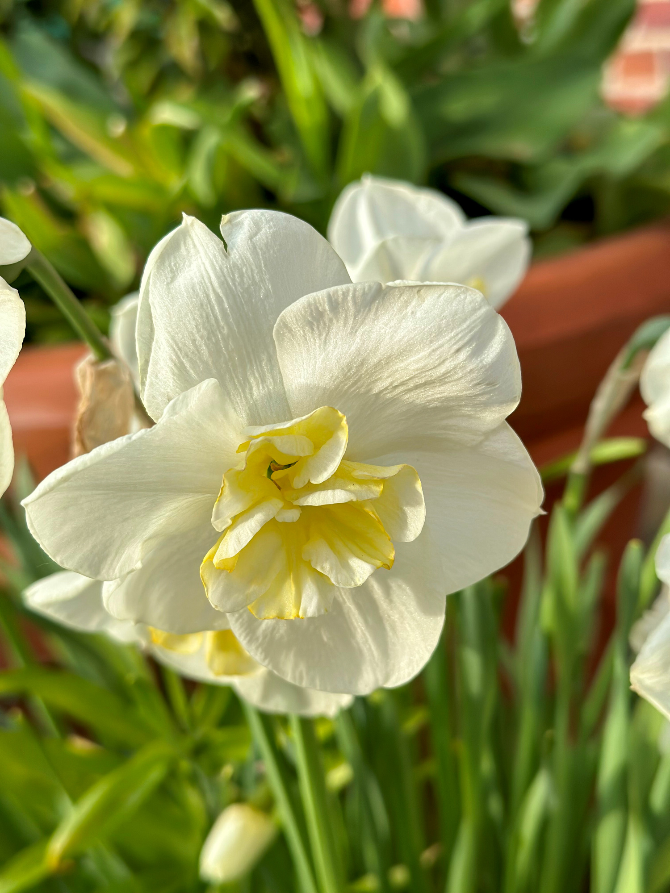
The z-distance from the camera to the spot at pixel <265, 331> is 198 mm.
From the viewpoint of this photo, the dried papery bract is 218 mm away.
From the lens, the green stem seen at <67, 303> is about 206 mm away.
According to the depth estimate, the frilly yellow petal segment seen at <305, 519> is 208 mm from the camera.
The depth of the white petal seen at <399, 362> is 193 mm.
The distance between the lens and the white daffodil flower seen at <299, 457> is 200 mm.
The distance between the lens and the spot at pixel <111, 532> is 196 mm.
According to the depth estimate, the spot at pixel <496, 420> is 193 mm from the camera.
